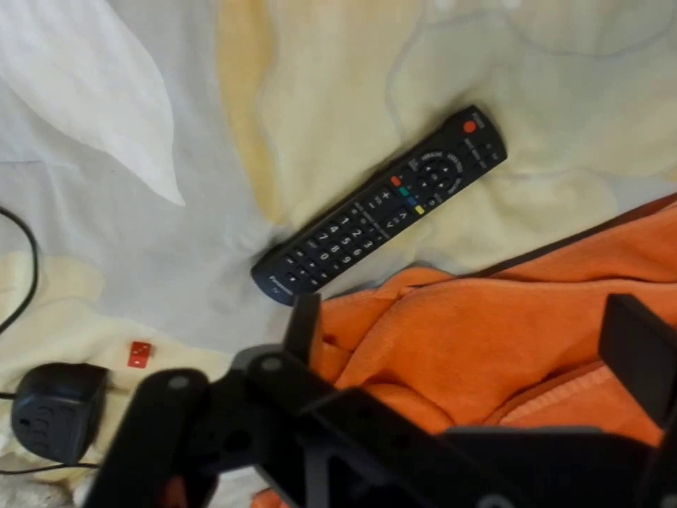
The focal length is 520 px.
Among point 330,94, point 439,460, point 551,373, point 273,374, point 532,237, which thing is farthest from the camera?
point 551,373

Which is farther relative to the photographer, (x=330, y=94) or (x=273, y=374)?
(x=330, y=94)

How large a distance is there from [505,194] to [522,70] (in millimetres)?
91

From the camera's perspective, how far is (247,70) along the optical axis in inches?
13.69

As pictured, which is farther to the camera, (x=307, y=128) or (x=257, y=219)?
(x=257, y=219)

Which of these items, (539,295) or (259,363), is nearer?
(259,363)

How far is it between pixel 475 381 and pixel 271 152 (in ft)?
0.834

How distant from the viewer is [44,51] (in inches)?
13.37

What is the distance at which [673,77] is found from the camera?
1.134 ft

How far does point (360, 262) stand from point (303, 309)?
278 mm

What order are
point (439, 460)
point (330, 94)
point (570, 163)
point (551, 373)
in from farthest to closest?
point (551, 373), point (570, 163), point (330, 94), point (439, 460)

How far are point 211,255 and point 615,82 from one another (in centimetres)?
32.0

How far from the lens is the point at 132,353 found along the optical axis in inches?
17.47

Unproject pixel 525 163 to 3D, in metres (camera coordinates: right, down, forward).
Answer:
(0.139, -0.067, 0.378)

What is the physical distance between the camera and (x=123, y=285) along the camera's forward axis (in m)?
0.424

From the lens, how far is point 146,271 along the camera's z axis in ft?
1.377

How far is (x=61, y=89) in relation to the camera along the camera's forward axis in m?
0.352

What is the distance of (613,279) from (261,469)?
366 millimetres

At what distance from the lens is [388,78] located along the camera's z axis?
0.345 m

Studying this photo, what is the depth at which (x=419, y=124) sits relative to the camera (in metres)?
0.360

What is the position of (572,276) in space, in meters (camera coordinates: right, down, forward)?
(0.188, 0.018, 0.407)

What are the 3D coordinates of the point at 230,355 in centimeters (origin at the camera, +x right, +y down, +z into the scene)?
(-9.5, 8.9, 45.9)

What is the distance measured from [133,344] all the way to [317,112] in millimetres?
254
